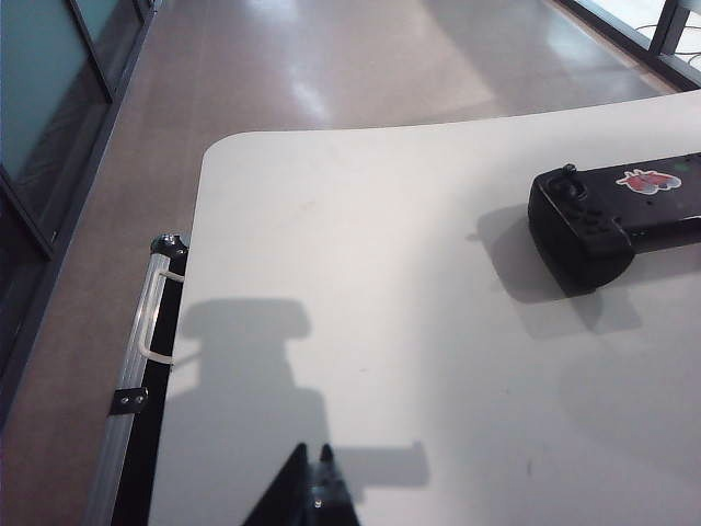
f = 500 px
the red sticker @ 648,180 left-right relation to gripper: Right.
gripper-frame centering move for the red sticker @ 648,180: 9.8 in right / 2.4 in down.
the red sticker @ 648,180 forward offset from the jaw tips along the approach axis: 13.3 in.
